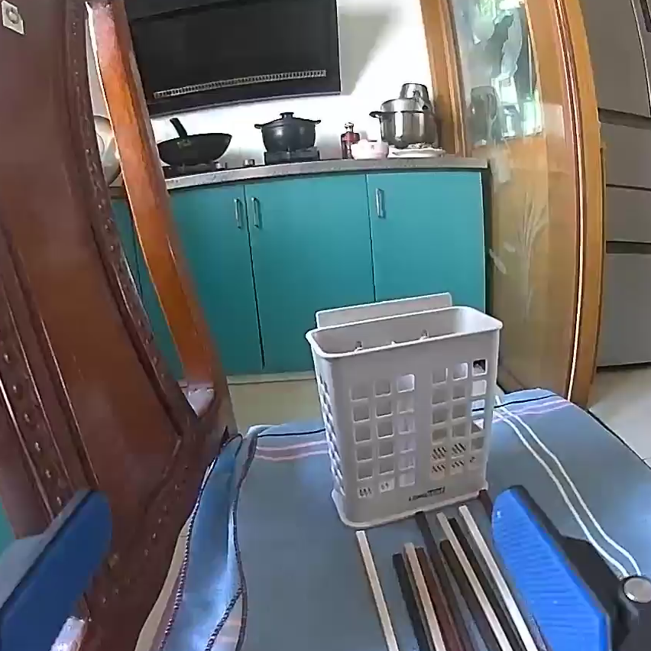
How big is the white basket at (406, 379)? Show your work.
True size ~ 18.0 cm
Opposite edges: (399, 301), (432, 507)
Size in pixels = sqrt((432 - 399)**2 + (507 - 301)**2) = 209 px
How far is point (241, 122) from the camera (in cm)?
185.5
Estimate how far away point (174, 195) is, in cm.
153.3
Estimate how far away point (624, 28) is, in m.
1.09
